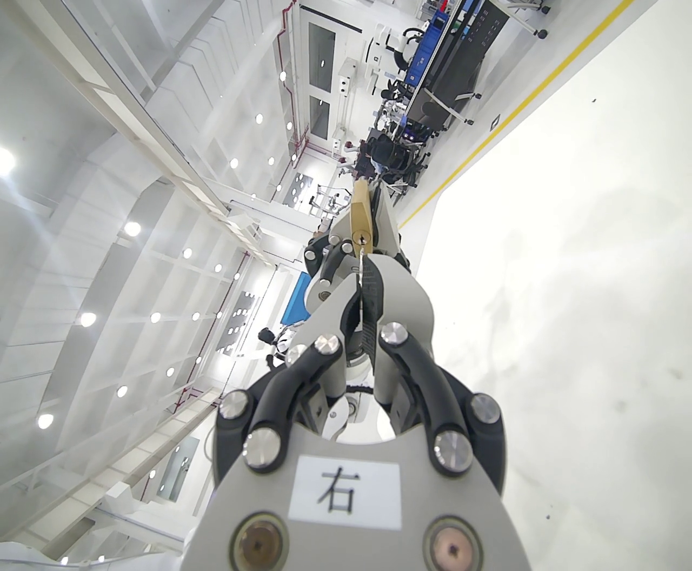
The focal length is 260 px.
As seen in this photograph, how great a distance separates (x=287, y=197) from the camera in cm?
607.4

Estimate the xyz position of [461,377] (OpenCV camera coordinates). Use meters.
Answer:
(0.152, 0.146, 0.346)

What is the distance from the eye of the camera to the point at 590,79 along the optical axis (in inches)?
10.82

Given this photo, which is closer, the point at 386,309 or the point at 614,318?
the point at 386,309

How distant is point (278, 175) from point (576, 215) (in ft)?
21.488

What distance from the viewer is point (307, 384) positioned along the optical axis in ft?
0.246

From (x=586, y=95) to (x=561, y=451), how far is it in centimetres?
36.9

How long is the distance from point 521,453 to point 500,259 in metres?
0.224

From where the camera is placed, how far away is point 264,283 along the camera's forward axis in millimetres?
6351

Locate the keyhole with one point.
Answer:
[361,237]

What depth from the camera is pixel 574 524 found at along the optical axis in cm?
15.8

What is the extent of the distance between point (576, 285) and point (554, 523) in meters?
0.192

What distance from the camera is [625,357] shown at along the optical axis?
170mm

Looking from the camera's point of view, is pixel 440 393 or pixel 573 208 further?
pixel 573 208

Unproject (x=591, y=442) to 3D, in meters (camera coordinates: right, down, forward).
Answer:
(0.174, 0.125, 0.171)

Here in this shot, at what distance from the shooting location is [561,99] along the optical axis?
317mm

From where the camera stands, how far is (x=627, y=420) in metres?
0.154

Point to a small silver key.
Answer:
[361, 259]

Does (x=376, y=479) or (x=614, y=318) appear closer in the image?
(x=376, y=479)
